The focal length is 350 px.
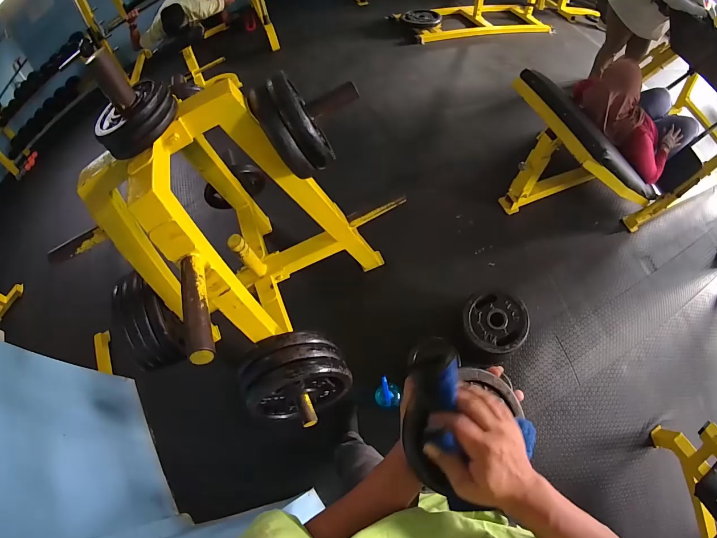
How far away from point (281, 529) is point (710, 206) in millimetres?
2662

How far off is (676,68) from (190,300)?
8.020 ft

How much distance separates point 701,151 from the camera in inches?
55.53

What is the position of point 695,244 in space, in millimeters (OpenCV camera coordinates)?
(1893, -201, 1310)

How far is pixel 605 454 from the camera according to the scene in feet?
3.415

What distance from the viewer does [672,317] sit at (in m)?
1.179

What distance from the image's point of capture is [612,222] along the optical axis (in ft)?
4.494

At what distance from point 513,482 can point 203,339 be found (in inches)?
18.02

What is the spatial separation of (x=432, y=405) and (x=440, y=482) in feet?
0.275

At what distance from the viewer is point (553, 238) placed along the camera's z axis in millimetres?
1359

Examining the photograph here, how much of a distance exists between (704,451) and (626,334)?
2.138 ft

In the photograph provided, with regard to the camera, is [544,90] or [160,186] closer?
[160,186]

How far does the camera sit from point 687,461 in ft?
2.542

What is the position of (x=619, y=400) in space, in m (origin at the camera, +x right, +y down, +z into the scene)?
(1.068, 0.538, 1.086)

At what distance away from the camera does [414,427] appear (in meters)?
0.330

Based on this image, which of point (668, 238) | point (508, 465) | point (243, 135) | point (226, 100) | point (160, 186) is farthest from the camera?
point (668, 238)

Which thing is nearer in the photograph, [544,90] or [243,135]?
[243,135]

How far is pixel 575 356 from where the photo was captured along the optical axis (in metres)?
1.187

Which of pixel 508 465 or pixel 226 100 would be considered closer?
pixel 508 465

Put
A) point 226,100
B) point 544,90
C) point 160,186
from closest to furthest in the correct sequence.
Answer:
point 160,186, point 226,100, point 544,90

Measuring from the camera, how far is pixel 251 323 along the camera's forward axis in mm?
795

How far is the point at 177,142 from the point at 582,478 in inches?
67.45

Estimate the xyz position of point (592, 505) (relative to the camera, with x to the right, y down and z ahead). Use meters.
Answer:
(0.950, 0.998, 0.981)
